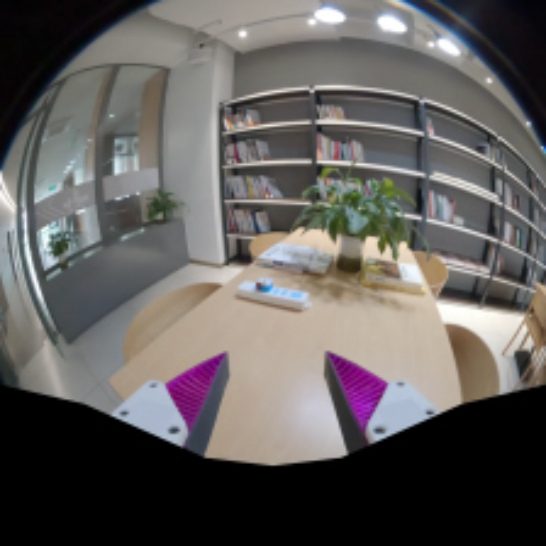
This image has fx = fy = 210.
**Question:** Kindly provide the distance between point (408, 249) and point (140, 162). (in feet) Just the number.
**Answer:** 9.9

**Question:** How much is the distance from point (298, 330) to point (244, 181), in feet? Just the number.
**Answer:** 7.0

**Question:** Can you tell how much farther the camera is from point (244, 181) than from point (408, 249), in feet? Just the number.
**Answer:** 4.1

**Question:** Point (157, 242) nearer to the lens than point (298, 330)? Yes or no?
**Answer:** No.

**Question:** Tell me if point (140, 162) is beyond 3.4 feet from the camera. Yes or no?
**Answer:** Yes.

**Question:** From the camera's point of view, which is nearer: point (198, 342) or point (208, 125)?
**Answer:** point (198, 342)

